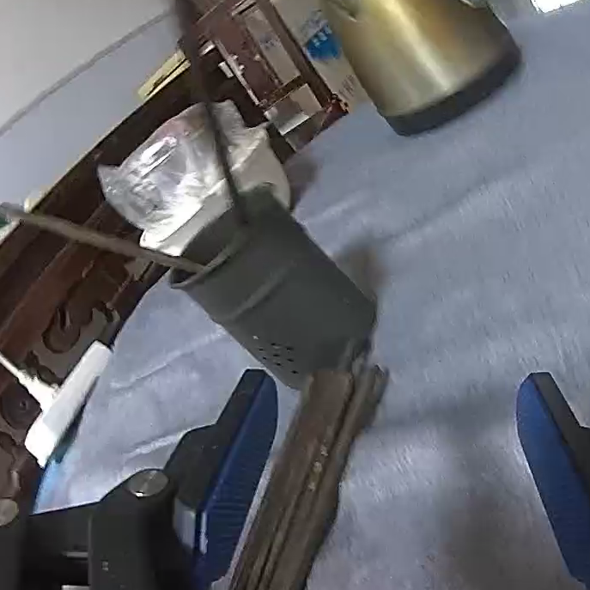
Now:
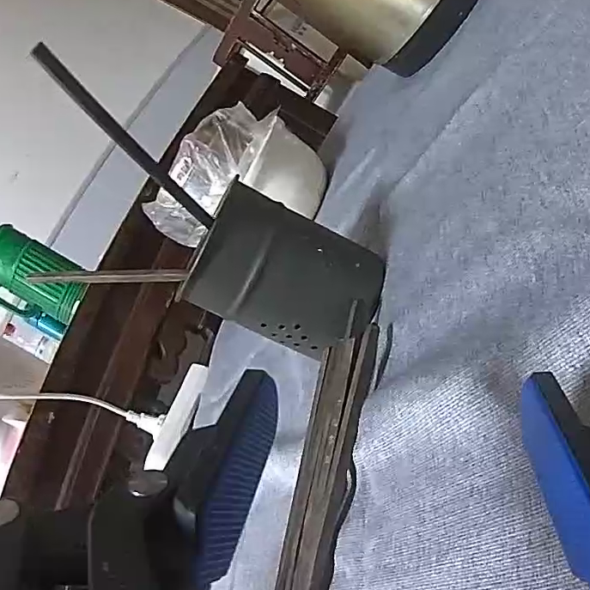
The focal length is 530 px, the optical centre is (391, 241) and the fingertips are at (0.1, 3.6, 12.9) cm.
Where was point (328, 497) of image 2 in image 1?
[312, 522]
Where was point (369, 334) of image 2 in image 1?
[370, 375]
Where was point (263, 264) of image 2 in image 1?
[280, 282]
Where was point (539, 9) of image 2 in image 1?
[574, 126]
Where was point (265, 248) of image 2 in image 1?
[287, 268]
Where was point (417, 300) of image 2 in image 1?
[421, 354]
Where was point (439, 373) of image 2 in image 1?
[451, 426]
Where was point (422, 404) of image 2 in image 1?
[428, 451]
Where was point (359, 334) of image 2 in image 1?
[356, 372]
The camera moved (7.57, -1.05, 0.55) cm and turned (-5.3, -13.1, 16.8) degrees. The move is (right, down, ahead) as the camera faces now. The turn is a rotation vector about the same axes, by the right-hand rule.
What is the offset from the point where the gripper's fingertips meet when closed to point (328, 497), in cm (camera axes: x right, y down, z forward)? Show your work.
In image 1: (312, 522)
Lens distortion: large, but it has little effect on this depth
Without the rotation = (312, 522) rotated by (5.3, 13.1, -16.8) degrees = (508, 458)
Shift in x = 508 - 328 = 180 px
Pixels from centre = 508 - 391 = 117 px
Depth = (focal length * move right - pixels from centre * move ahead) / shift = (530 * 7.57 - 117 * 0.55) / 180 = (4012.1 - 64.35) / 180 = 3947.75 / 180 = 21.9 cm
Right of the camera: about -2.8 cm
Down from the camera: about 11.6 cm
Offset = (right, down, depth) - fingertips = (-2.8, 11.6, 21.9) - (0.1, 3.6, 12.9) = (-2.9, 8.0, 9.0) cm
Between the fingers? no
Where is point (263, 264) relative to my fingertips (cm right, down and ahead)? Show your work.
In image 1: (280, 282)
Lens distortion: small
Without the rotation = (280, 282) rotated by (5.3, 13.1, -16.8) degrees = (410, 245)
Shift in x = 410 - 263 = 147 px
Pixels from centre = 410 - 391 = 19 px
Depth = (focal length * move right - pixels from centre * move ahead) / shift = (530 * 7.57 - 19 * 0.55) / 147 = (4012.1 - 10.45) / 147 = 4001.65 / 147 = 27.2 cm
Right of the camera = (x - centre x) * depth / focal length = (263 - 391) * 27.2 / 530 = -6.6 cm
Down from the camera = (y - centre y) * depth / focal length = (264 - 241) * 27.2 / 530 = 1.2 cm
Offset = (right, down, depth) - fingertips = (-6.6, 1.2, 27.2) - (0.1, 3.6, 12.9) = (-6.7, -2.4, 14.3) cm
Between the fingers? no
